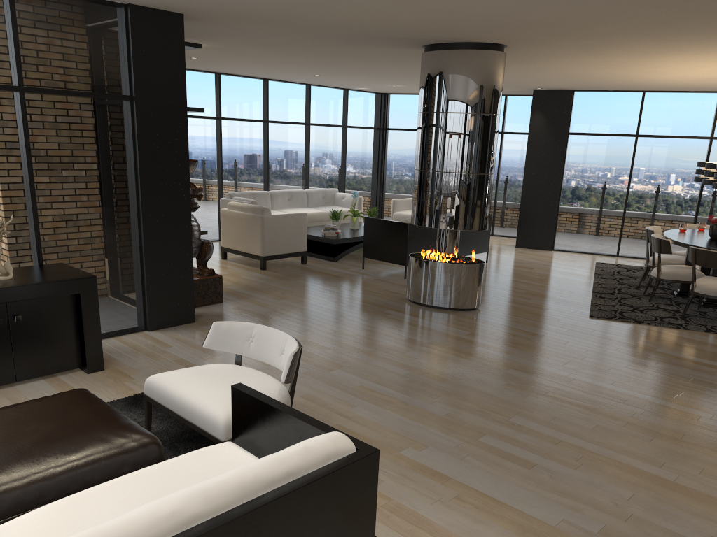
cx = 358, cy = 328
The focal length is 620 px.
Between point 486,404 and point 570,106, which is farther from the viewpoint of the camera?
point 570,106

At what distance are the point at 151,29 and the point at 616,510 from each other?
16.2 feet

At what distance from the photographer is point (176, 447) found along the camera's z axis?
3587 mm

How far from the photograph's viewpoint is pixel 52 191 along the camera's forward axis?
4915 mm

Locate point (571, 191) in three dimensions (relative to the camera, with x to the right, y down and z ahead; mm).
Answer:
(3756, -2406, 10888)

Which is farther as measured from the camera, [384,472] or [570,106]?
[570,106]

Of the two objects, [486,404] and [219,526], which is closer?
[219,526]

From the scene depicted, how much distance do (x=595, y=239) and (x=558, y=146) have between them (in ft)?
5.77

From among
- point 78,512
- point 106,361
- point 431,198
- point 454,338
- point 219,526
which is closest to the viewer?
point 219,526

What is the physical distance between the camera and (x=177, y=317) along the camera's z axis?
5.88 meters

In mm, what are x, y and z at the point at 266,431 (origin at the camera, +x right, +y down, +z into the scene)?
(-372, 422, 2499)

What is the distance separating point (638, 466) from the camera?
3.62 meters

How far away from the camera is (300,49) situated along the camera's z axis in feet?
23.3

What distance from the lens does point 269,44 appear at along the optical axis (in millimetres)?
6766

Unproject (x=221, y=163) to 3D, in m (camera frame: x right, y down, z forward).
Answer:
(-2.31, -2.78, 10.44)

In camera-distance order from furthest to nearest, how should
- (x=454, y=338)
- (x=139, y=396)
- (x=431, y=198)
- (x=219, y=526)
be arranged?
1. (x=431, y=198)
2. (x=454, y=338)
3. (x=139, y=396)
4. (x=219, y=526)

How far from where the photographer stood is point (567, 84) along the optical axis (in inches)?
381

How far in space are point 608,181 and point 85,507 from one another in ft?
34.3

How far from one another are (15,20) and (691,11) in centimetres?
481

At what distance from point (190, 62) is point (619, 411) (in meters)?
7.52

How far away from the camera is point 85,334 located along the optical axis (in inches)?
179

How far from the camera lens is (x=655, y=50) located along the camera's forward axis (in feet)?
20.1

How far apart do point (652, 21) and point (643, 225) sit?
6419 millimetres
